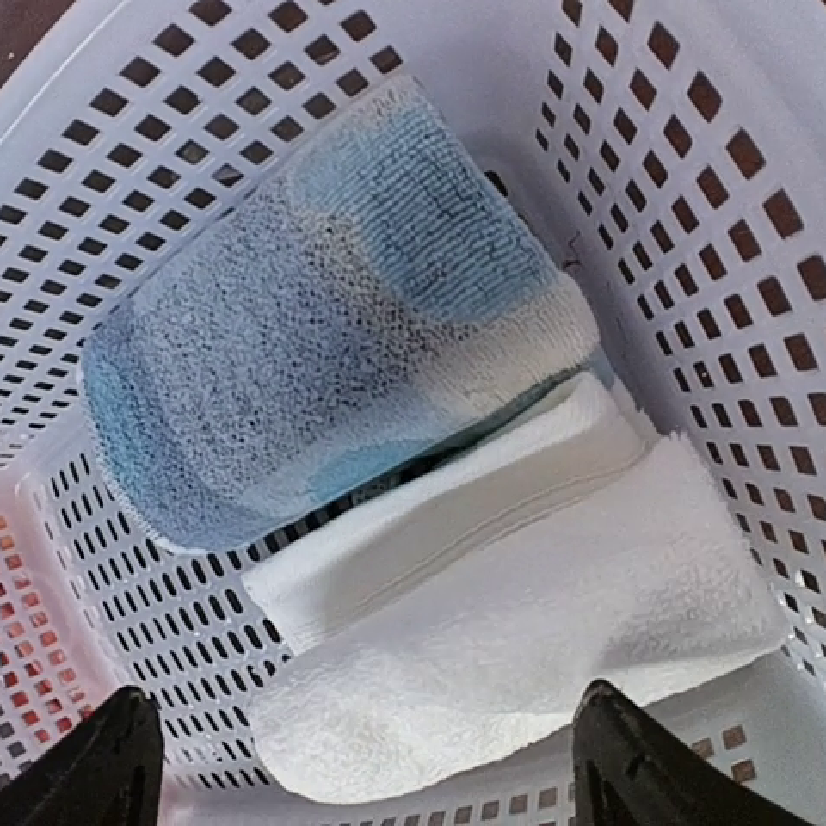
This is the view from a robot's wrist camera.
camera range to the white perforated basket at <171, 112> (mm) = 126
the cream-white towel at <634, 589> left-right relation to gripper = right
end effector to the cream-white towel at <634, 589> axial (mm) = 22
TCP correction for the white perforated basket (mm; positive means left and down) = (47, -103)
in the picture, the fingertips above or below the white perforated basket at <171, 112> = below
